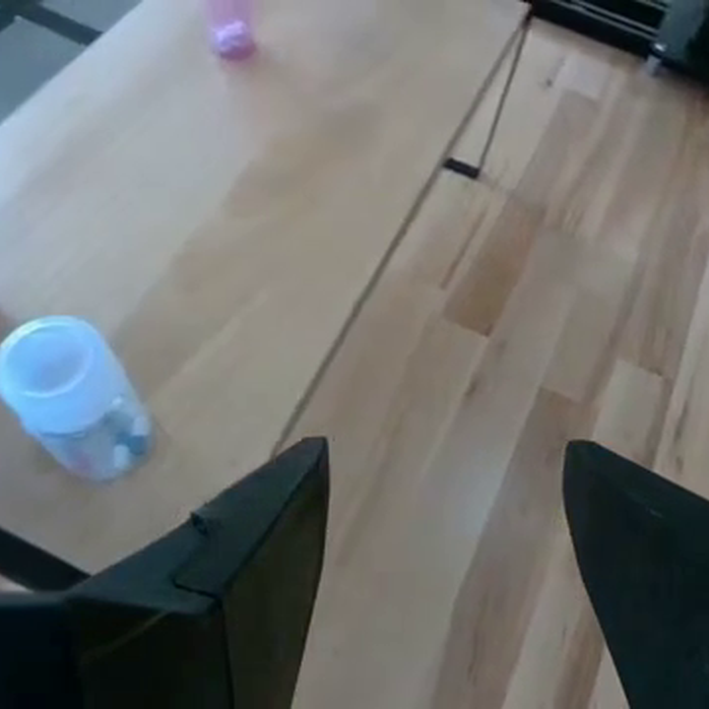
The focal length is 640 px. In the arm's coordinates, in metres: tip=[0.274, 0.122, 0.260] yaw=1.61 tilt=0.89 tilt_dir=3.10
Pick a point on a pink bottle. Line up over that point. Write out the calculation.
Pink bottle: pixel (231, 30)
Spot straight below the gripper: (368, 653)
Gap right in the picture ≈ -0.091 m
Gap up in the picture ≈ 0.283 m
Picture right, in the arm's axes = (cos(yaw), sin(yaw)) = (cos(1.61), sin(1.61)) = (-0.039, 0.999)
Picture up, in the arm's axes = (-sin(yaw), cos(yaw)) = (-0.999, -0.039)
Move = gap right × picture right + gap up × picture up = -0.091 × (-0.039, 0.999) + 0.283 × (-0.999, -0.039) = (-0.279, -0.102) m
Goal = tip + move = (0.274, 0.122) + (-0.279, -0.102) = (-0.005, 0.020) m
Length of the move = √((-0.279)² + (-0.102)²) = 0.297 m
Lined up before the move (within 0.02 m)? 0.297 ≥ 0.02, so no
